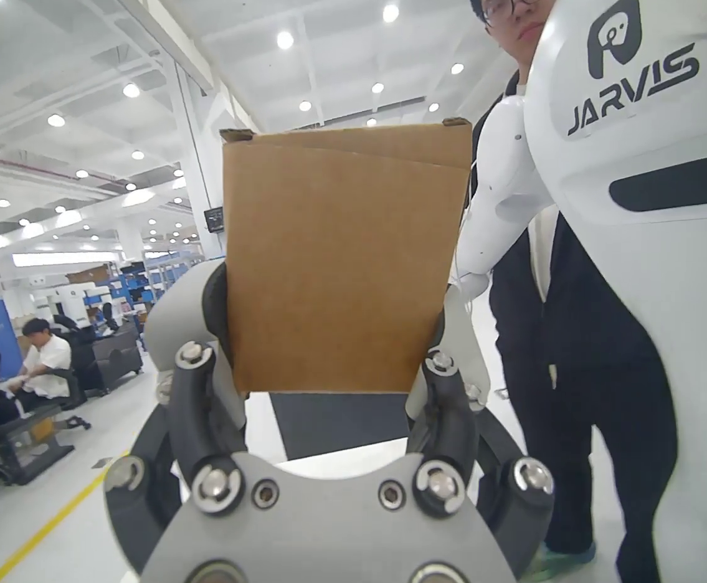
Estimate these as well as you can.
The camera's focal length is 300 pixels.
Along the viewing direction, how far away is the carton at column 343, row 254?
100mm

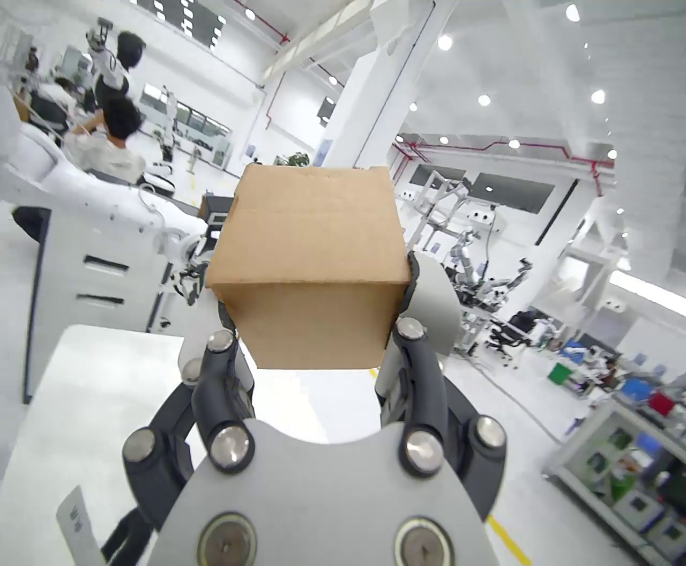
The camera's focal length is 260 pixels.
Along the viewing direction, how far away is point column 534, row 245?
6053mm

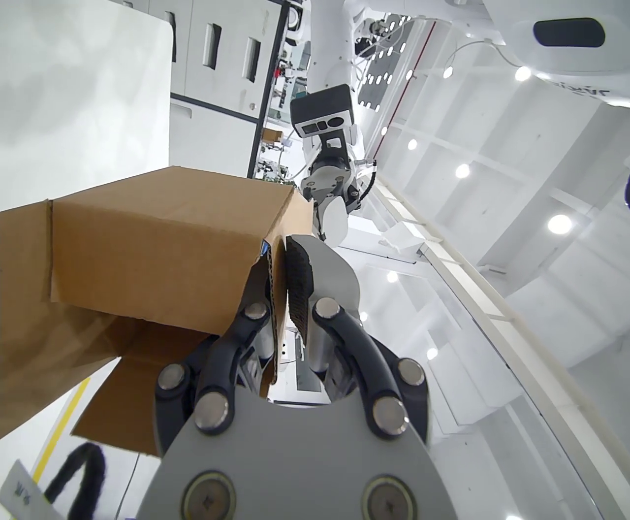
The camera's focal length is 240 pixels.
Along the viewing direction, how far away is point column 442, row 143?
5722mm

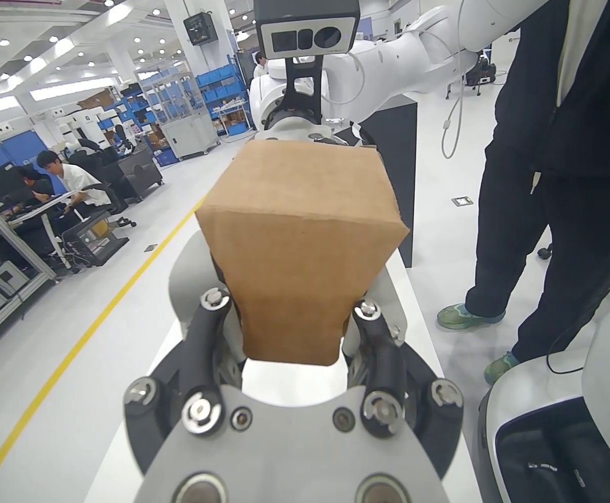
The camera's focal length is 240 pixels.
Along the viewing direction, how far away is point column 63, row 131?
3083mm

